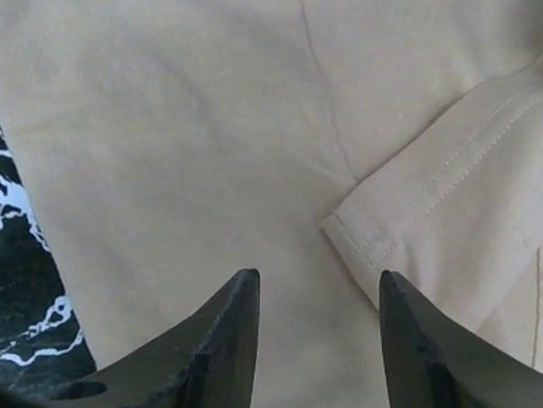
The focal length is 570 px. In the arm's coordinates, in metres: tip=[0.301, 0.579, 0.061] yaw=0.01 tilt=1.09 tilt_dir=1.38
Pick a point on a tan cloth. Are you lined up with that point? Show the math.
Tan cloth: at (248, 51)
Spot straight below the gripper: (281, 290)
Offset right in the picture ~ -0.012 m
Offset up in the picture ~ 0.076 m
Picture right, in the arm's axes = (cos(yaw), sin(yaw)) = (cos(0.01), sin(0.01)) = (1.000, 0.010)
Picture up, in the arm's axes = (-sin(yaw), cos(yaw)) = (-0.010, 1.000)
Move = offset right * picture right + offset up * picture up = -0.012 * (1.000, 0.010) + 0.076 * (-0.010, 1.000) = (-0.013, 0.076) m
Goal = tip + move = (0.301, 0.579) + (-0.013, 0.076) = (0.288, 0.655) m
Distance to move = sqrt((-0.013)**2 + 0.076**2) = 0.077 m
Lined up (within 0.02 m)? 0.077 >= 0.02, so no
